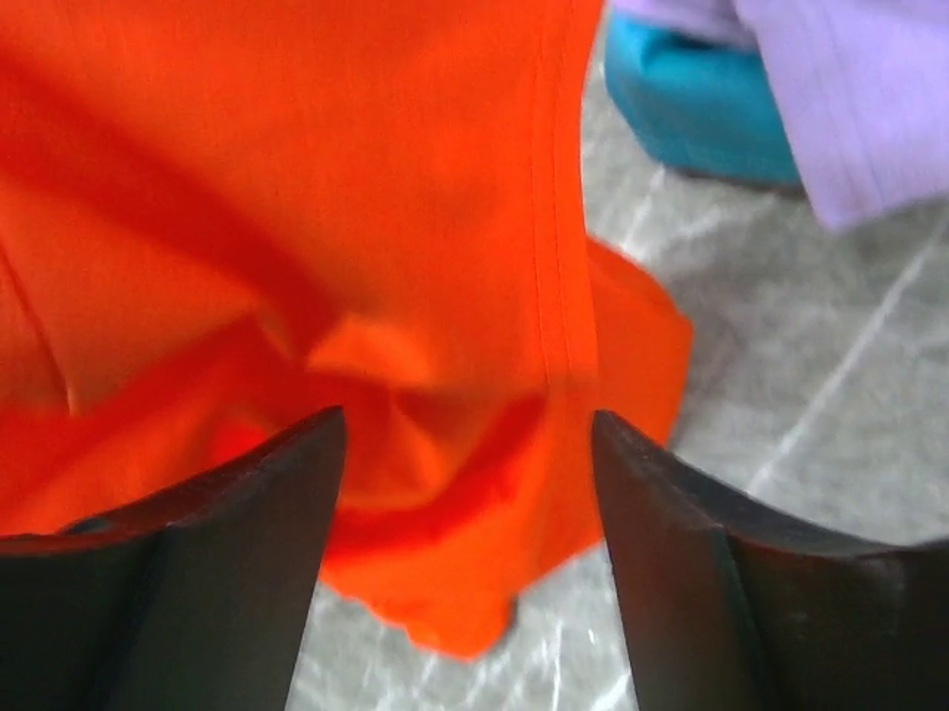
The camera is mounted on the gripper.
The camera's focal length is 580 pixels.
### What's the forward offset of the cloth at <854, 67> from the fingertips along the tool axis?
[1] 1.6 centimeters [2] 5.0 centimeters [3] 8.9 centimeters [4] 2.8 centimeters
[3] 8.9 centimeters

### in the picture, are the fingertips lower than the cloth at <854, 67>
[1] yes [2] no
[1] yes

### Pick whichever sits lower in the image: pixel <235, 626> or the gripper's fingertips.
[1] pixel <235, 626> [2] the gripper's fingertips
[1] pixel <235, 626>

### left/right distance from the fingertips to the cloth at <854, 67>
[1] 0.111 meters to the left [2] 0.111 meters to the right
[2] 0.111 meters to the right

